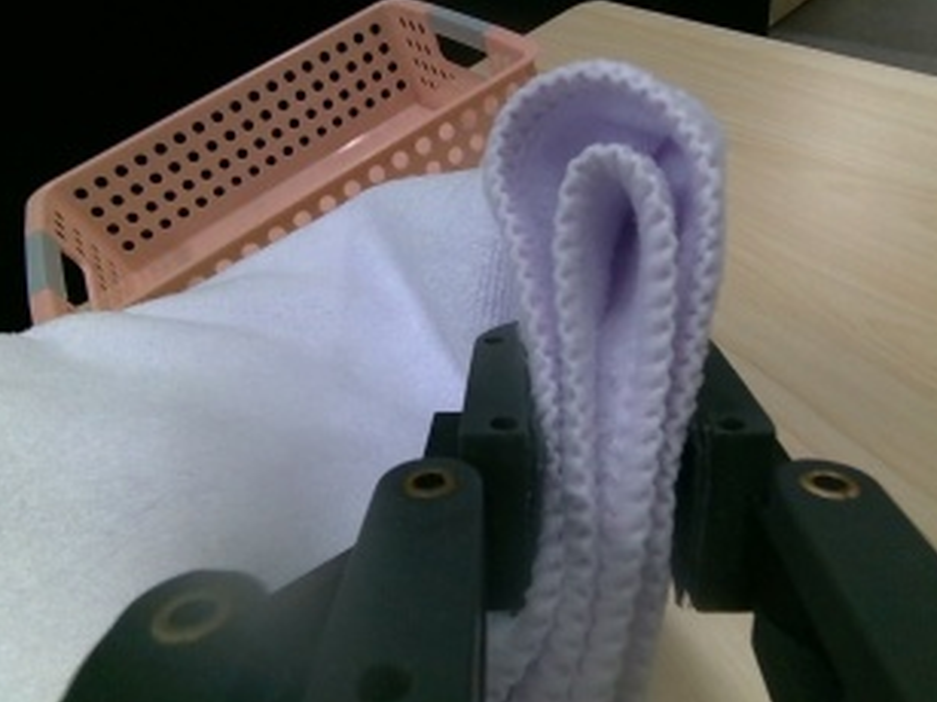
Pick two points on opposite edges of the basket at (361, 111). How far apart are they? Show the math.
True size ≈ 31.3 cm
Opposite edges: (25, 254), (525, 42)
Size in pixels = sqrt((525 - 25)^2 + (254 - 42)^2) = 543 px
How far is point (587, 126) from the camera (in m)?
0.089
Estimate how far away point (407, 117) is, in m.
0.537
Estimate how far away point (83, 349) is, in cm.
14.1
